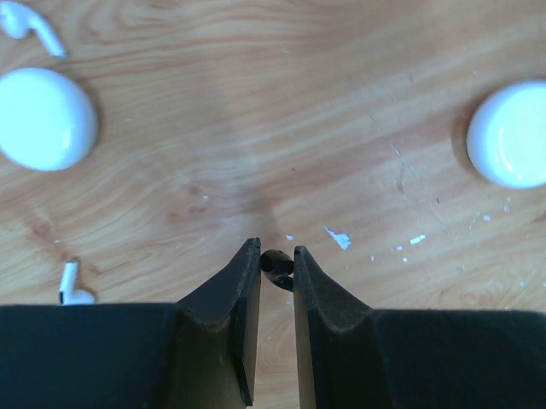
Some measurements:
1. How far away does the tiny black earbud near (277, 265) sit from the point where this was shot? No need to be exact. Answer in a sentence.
Its depth is about 0.15 m.
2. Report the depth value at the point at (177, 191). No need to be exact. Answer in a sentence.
That's 0.18 m.
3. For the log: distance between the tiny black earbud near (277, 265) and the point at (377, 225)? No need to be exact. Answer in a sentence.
The distance is about 0.06 m.
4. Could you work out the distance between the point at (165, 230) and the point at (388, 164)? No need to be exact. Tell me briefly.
Roughly 0.13 m.
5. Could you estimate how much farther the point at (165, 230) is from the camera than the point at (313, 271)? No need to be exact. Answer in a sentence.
It's 0.08 m deeper.
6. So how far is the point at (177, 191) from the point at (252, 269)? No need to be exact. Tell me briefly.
Somewhere around 0.09 m.
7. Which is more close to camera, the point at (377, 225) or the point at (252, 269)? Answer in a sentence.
It looks like the point at (252, 269) is nearer.
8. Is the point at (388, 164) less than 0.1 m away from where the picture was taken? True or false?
False
